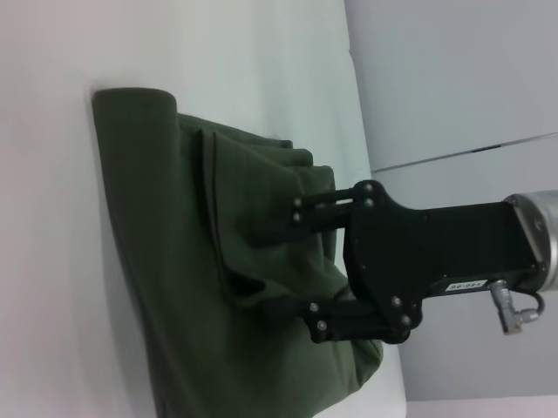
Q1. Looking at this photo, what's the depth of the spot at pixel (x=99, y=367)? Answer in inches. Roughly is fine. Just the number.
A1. 9

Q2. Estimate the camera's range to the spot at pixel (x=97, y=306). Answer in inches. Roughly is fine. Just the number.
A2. 10

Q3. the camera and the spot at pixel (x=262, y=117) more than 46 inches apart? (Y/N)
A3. N

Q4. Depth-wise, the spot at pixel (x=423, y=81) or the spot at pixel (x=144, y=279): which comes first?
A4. spot at pixel (x=144, y=279)

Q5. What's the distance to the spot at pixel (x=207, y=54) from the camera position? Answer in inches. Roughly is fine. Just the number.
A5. 15

